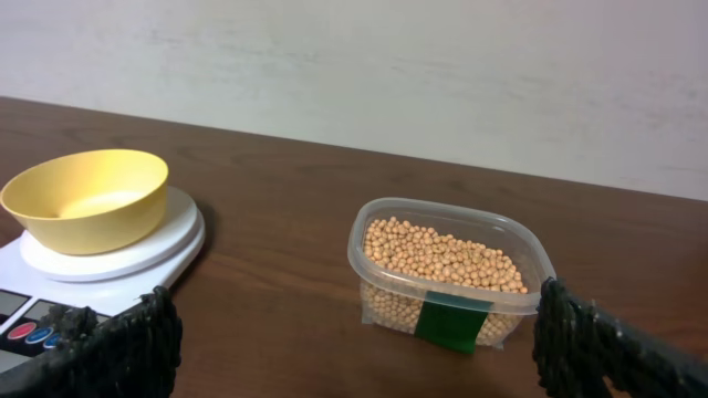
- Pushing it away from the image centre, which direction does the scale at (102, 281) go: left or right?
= left
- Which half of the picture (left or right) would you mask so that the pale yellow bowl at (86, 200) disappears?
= left
